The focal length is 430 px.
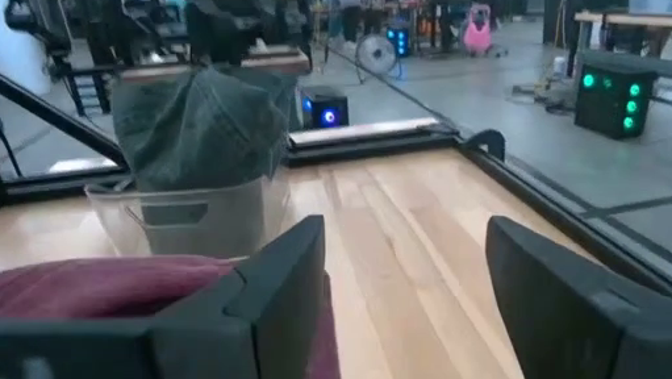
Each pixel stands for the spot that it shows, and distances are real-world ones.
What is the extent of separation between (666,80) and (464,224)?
3561 millimetres

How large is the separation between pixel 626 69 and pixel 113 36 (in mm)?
3147

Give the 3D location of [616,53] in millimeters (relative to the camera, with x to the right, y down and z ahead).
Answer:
(2146, -1042, 3113)

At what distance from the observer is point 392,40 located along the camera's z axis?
4828 mm

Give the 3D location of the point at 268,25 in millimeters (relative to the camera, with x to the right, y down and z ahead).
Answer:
(-75, -184, 483)

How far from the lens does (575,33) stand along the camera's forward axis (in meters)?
3.698

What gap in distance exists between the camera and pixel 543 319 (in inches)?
3.08

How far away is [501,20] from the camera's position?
4.751 meters

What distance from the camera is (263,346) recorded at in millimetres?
69

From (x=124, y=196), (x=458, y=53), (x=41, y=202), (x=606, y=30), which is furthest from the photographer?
(x=458, y=53)

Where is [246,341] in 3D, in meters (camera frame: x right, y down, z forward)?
(-0.013, 0.022, 0.063)

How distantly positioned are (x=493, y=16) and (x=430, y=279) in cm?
508.9

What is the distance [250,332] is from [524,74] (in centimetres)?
513.5

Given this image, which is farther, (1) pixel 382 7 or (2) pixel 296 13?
(1) pixel 382 7

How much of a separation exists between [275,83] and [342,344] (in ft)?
0.875

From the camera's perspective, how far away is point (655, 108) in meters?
3.223

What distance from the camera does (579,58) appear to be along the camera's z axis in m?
3.285

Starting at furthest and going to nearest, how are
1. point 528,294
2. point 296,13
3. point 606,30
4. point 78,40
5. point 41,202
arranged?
point 606,30 > point 78,40 > point 41,202 > point 296,13 > point 528,294

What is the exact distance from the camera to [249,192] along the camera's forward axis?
406 mm

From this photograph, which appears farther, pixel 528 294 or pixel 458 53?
pixel 458 53

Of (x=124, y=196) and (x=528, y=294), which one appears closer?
(x=528, y=294)

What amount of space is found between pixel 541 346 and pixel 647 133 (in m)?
3.768

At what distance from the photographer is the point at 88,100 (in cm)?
198.3
